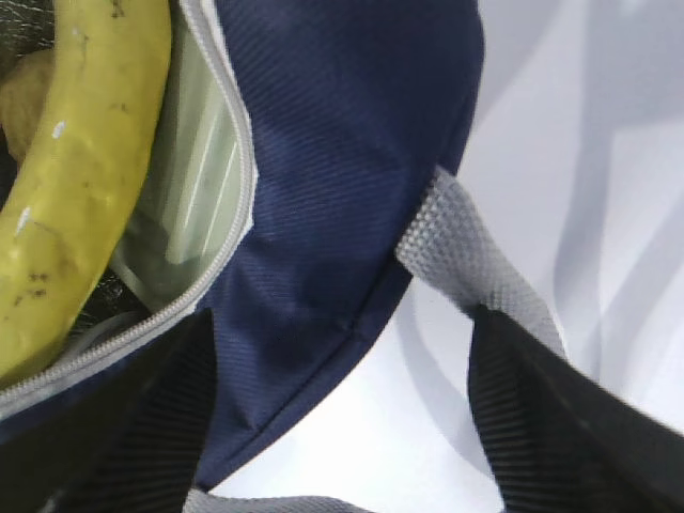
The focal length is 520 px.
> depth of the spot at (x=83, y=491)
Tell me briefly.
It's about 63 mm away.
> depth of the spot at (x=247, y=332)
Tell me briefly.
It's about 140 mm away.
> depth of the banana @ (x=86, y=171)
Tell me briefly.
It's about 164 mm away.
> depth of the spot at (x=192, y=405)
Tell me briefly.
It's about 105 mm away.
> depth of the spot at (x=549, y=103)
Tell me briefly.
It's about 183 mm away.
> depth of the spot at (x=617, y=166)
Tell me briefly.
It's about 174 mm away.
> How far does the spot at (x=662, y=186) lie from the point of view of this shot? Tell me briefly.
The depth is 168 mm.
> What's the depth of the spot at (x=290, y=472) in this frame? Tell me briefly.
Approximately 271 mm.
